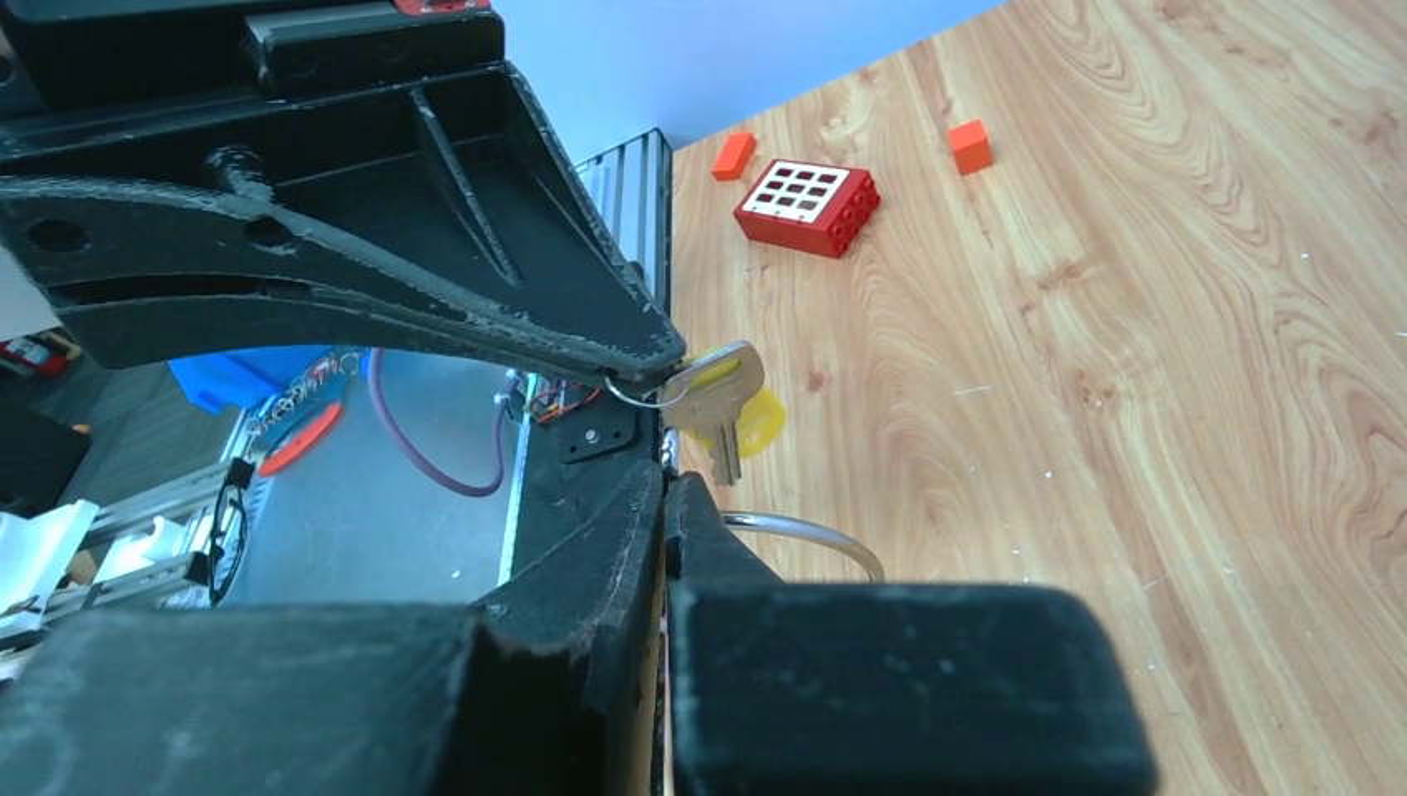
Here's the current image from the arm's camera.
(1) Give three numbers, x, y, z, in centimeters: the position of the toothed silver key relative to the camera, with axes x right, y down, z forward.
Solution: 0.4, -0.2, 15.2
